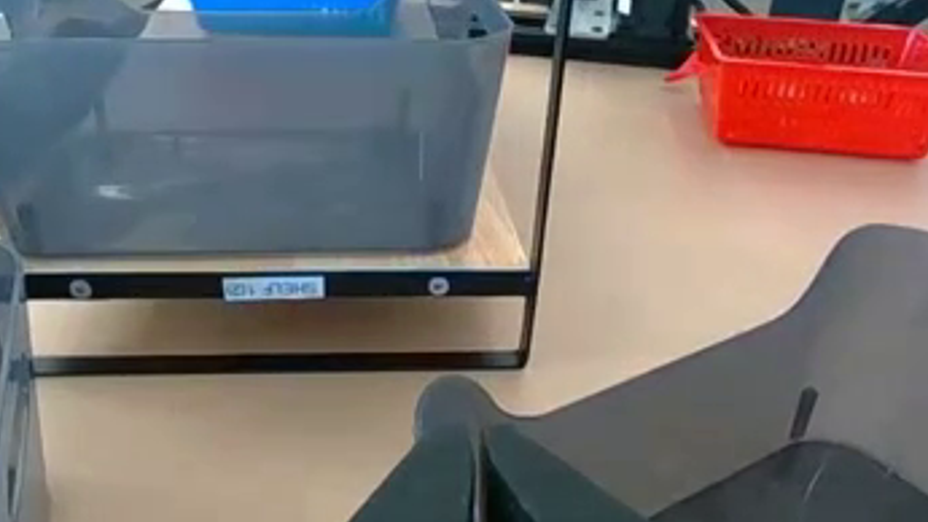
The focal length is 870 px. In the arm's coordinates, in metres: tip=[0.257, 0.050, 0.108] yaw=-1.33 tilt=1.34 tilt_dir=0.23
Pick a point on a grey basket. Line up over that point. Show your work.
Grey basket: pixel (178, 133)
Going straight down, the gripper lands: below the picture
Offset right in the picture ≈ -0.083 m
Offset up in the picture ≈ 0.192 m
Picture right, in the arm's axes = (cos(yaw), sin(yaw)) = (cos(-1.33), sin(-1.33)) = (0.238, -0.971)
Picture up, in the arm's axes = (-sin(yaw), cos(yaw)) = (0.971, 0.238)
Move = offset right · picture right + offset up · picture up = -0.083 · (0.238, -0.971) + 0.192 · (0.971, 0.238) = (0.167, 0.126) m
Goal = tip + move = (0.257, 0.050) + (0.167, 0.126) = (0.424, 0.176) m
Distance to move = √(0.167² + 0.126²) = 0.209 m
Lined up already (within 0.02 m)? 0.209 ≥ 0.02, so no
